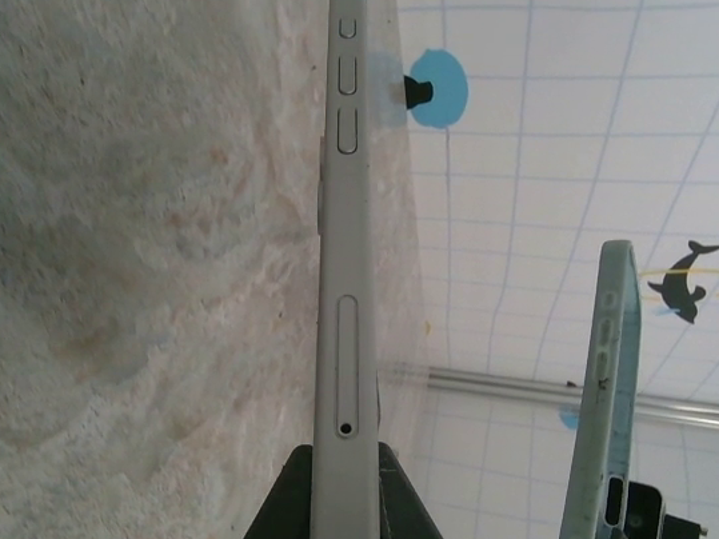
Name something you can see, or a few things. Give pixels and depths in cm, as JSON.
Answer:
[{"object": "phone", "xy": [348, 236], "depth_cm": 9.0}]

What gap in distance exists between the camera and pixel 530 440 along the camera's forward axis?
3.101 feet

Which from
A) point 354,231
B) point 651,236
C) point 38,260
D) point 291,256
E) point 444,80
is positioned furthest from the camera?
point 651,236

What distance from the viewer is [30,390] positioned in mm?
110

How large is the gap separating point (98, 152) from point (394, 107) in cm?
37.1

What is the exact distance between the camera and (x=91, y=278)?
0.414 feet

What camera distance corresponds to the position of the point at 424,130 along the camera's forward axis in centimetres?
56.3

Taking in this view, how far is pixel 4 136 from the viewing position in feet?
0.332

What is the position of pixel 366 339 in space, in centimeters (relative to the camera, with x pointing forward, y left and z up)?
(8.1, -0.1, -1.1)

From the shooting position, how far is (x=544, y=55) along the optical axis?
47.2 cm

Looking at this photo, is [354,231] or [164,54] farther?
[164,54]

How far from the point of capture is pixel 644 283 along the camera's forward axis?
2.282 feet

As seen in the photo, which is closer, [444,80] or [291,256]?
[291,256]

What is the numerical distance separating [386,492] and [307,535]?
0.040 ft

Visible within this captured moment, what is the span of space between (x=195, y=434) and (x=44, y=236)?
95 mm

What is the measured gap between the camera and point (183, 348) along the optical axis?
0.553 feet

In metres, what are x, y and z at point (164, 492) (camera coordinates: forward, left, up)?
(0.164, 0.063, -0.073)

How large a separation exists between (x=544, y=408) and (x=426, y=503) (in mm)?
282
